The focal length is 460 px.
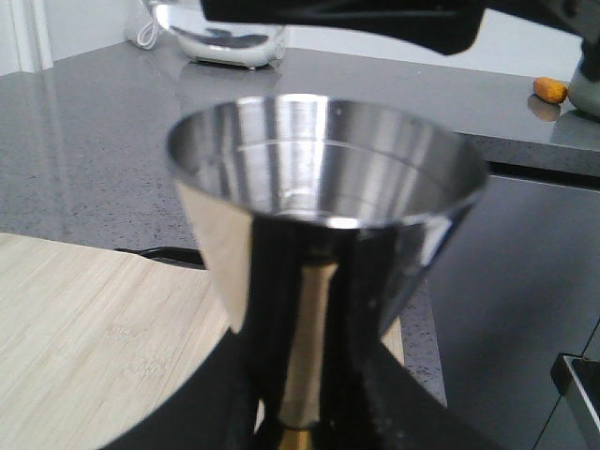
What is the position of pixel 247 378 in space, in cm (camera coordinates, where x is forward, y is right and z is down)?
(7.7, -0.9, 2.8)

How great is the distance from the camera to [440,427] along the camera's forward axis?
6.4 cm

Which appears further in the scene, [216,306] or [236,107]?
[216,306]

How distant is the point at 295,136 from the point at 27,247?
0.258m

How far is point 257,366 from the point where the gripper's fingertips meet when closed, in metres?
0.041

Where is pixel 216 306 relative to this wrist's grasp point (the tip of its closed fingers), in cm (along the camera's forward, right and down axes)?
(15.6, -4.9, 2.6)

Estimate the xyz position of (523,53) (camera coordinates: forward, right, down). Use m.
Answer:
(1.181, 0.565, -0.386)

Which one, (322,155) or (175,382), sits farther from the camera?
(175,382)

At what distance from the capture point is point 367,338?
0.074 meters

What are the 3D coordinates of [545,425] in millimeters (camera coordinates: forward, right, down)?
(878, 461, 412)

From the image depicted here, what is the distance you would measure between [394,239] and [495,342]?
849 millimetres

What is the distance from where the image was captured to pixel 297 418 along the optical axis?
0.262 feet

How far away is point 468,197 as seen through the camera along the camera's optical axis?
95mm

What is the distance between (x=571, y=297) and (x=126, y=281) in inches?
28.14

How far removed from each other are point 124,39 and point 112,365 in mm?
1009

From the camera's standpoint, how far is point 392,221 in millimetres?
63

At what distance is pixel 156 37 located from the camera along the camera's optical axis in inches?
40.70

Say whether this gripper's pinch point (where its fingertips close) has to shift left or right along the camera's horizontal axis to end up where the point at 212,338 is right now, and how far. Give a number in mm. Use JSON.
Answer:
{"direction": "left", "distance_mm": 47}

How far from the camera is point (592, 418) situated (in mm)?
349

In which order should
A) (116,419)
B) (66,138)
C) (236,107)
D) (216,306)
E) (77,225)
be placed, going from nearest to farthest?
(236,107) < (116,419) < (216,306) < (77,225) < (66,138)

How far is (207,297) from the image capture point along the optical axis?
0.278 meters

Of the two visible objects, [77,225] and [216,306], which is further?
[77,225]

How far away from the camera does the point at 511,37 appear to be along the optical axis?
1.172 m

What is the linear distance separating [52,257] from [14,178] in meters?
0.177

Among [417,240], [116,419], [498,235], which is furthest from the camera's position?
[498,235]

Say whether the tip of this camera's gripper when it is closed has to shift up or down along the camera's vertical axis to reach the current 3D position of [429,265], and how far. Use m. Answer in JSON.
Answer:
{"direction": "up", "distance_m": 0.023}
